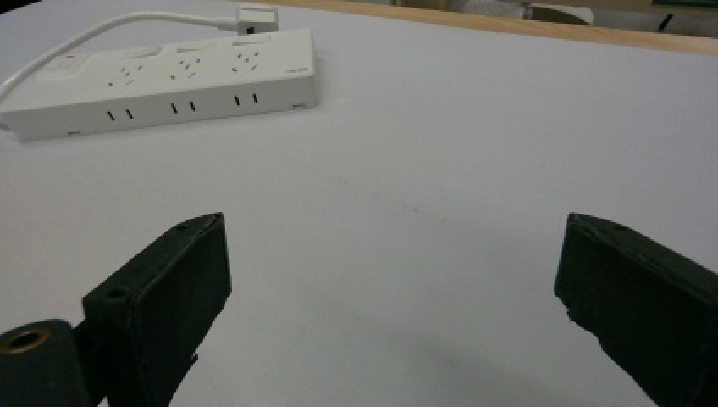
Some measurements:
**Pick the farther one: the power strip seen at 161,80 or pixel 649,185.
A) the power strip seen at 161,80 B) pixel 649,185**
A)

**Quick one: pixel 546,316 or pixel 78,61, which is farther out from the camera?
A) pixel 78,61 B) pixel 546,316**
A)

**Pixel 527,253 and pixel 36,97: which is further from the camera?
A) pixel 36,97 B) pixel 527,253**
A)

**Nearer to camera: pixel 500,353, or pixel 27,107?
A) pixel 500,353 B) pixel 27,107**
A)

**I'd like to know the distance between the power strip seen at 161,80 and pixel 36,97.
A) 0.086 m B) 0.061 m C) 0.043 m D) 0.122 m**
A)

